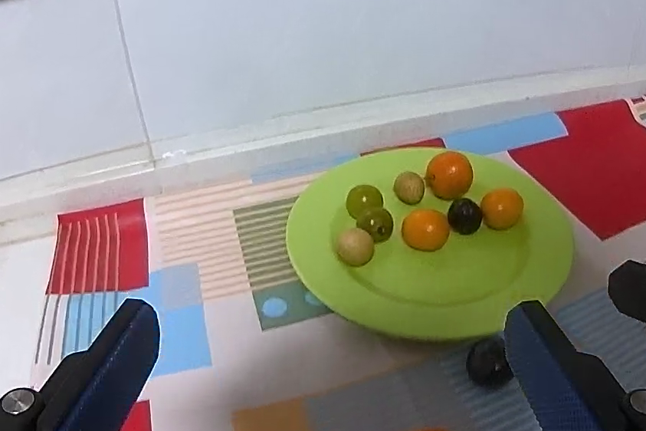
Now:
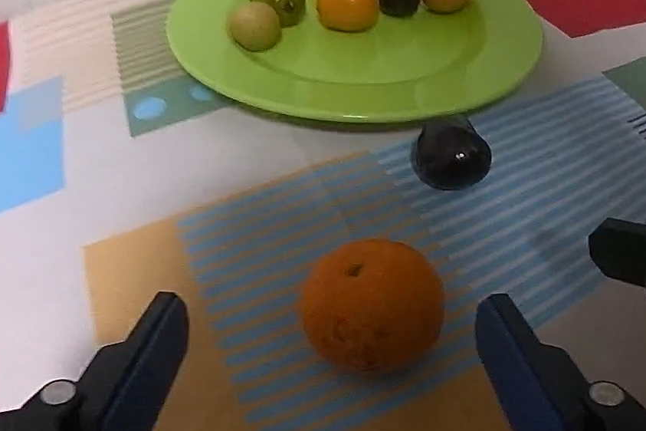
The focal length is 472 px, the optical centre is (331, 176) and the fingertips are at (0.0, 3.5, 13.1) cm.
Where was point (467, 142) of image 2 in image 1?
[503, 358]
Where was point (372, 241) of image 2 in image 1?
[435, 430]
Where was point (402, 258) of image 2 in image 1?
out of view
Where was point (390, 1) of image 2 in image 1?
[458, 222]
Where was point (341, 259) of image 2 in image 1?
out of view
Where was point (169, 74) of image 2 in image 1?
[287, 278]
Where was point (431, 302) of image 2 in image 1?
out of view
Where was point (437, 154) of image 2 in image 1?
[482, 367]
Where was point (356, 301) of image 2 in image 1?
out of view
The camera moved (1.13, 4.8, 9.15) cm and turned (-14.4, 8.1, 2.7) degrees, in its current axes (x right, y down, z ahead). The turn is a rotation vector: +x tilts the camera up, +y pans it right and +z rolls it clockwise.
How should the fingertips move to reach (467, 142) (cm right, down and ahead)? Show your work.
Same point in image 1: (503, 358)
Lens distortion: too large to triangulate
Depth ≈ 17.7 cm
Right of the camera = (x - centre x) * depth / focal length = (467 - 331) * 17.7 / 472 = 5.1 cm
Down from the camera = (y - centre y) * depth / focal length = (142 - 176) * 17.7 / 472 = -1.3 cm
From the fingertips = (right, down, depth) - fingertips = (5.1, -1.3, 17.7) - (0.0, 3.5, 13.1) = (5.1, -4.8, 4.6) cm
Between the fingers? no
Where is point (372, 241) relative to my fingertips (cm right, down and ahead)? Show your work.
Same point in image 1: (435, 430)
Lens distortion: too large to triangulate
Depth ≈ 14.0 cm
Right of the camera = (x - centre x) * depth / focal length = (372 - 331) * 14.0 / 472 = 1.2 cm
Down from the camera = (y - centre y) * depth / focal length = (241 - 176) * 14.0 / 472 = 1.9 cm
From the fingertips = (right, down, depth) - fingertips = (1.2, 1.9, 14.0) - (0.0, 3.5, 13.1) = (1.2, -1.6, 0.9) cm
Between the fingers? maybe
